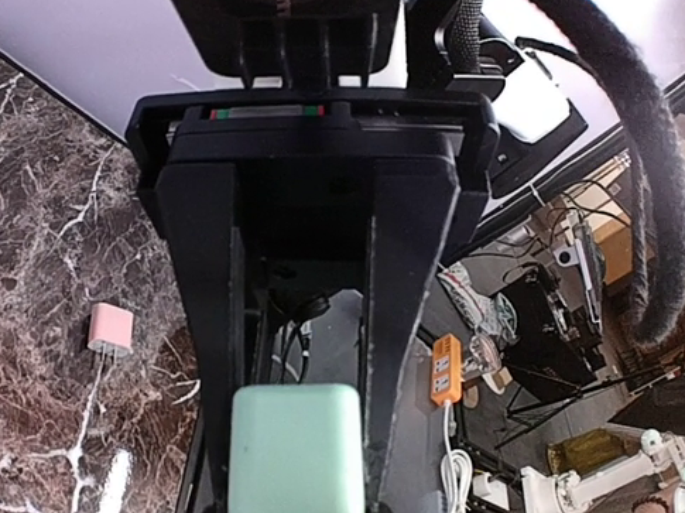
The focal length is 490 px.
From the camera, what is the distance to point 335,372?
2.318 feet

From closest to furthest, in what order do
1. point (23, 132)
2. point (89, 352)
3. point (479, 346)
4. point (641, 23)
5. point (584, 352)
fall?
point (89, 352), point (23, 132), point (641, 23), point (479, 346), point (584, 352)

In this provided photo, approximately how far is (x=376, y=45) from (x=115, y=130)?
0.716 meters

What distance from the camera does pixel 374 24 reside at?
0.239 ft

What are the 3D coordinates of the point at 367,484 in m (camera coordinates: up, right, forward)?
(-0.049, 0.006, 0.098)

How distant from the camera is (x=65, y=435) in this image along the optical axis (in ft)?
1.186

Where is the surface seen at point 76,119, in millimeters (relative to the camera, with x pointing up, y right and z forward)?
(191, -357, 574)

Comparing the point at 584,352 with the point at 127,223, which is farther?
the point at 584,352

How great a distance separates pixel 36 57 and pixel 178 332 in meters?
0.481

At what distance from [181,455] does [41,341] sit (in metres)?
0.181

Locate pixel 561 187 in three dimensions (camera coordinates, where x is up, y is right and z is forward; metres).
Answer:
(0.108, 0.341, 0.700)

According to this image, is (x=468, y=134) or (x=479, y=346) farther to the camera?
(x=479, y=346)

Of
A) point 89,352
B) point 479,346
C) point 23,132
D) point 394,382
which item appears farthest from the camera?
point 479,346

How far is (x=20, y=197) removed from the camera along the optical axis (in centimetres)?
44.8

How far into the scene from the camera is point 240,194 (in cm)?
11.6

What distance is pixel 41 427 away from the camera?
0.347 meters

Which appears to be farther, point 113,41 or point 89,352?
point 113,41

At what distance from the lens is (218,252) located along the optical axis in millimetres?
106

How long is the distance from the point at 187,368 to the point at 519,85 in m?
0.433

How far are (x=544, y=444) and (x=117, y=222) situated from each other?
12.550 feet

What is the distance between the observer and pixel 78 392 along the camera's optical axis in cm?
39.5

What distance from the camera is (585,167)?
2.228ft

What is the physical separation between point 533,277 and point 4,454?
3.799m
